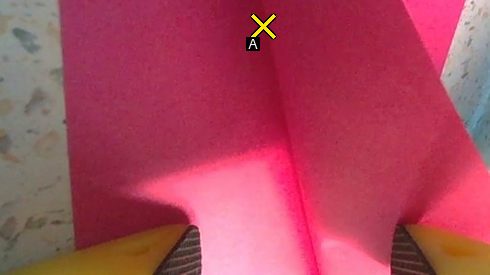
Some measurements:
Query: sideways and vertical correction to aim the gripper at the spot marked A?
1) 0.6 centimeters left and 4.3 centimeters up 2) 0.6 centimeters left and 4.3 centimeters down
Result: 1
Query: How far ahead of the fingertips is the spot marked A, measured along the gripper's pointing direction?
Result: 1.0 centimeters
